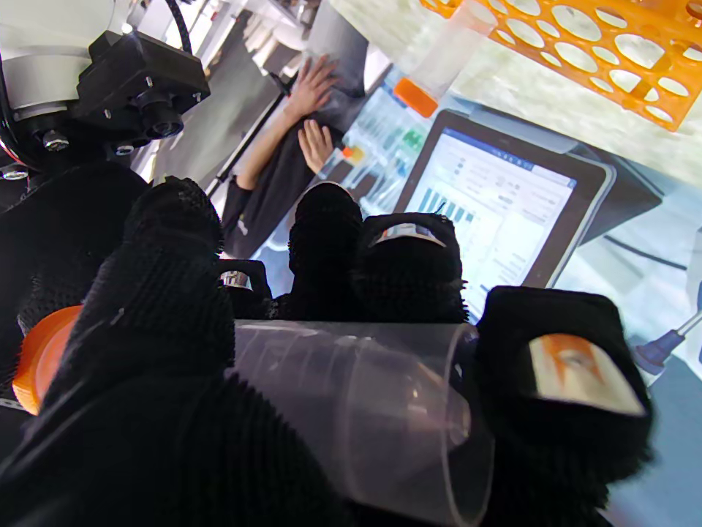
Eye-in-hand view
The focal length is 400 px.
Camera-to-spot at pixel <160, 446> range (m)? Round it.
0.05 meters
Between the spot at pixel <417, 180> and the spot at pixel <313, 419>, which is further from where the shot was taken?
the spot at pixel <417, 180>
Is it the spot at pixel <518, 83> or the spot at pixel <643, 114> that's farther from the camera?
the spot at pixel <518, 83>
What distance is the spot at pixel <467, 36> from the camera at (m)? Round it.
0.29 meters
